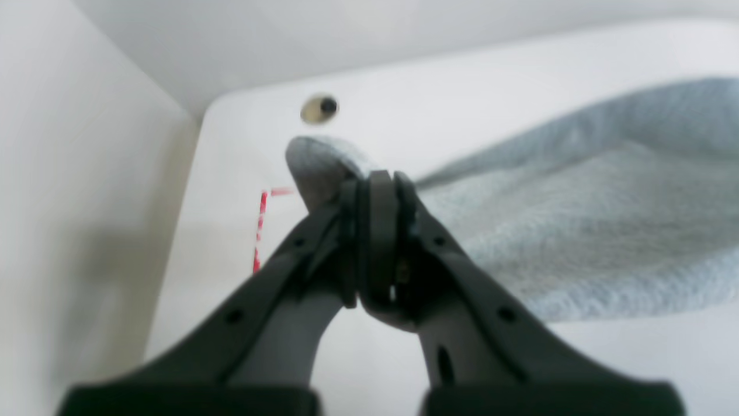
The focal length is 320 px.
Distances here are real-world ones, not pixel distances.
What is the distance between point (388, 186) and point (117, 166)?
0.569m

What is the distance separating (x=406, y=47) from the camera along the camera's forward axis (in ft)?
1.613

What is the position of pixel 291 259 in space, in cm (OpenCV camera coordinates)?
(-1.9, 1.3, 7.9)

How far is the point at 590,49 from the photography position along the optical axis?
423 mm

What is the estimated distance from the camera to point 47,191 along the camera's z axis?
420 millimetres

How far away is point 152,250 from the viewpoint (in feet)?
1.799

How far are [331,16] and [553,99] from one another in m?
0.328

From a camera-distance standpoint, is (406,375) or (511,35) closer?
(406,375)

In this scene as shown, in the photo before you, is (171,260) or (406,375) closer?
(406,375)

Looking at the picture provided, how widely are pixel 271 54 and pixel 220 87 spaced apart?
5.17 inches

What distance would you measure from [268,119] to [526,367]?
1.817 ft

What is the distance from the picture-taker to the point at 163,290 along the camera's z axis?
44.9 centimetres

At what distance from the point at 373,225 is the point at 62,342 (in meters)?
0.570

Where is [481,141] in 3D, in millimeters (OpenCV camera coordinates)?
(146, -87, 413)

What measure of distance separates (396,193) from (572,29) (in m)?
0.508

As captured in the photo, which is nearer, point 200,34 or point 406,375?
point 406,375

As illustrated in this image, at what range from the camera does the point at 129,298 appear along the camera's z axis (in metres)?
0.509

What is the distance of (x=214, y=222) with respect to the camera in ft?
1.567

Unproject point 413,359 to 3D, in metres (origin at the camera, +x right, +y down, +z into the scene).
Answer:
(0.046, 0.159, 0.331)

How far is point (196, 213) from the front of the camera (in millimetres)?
493

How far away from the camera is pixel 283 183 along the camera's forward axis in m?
0.473
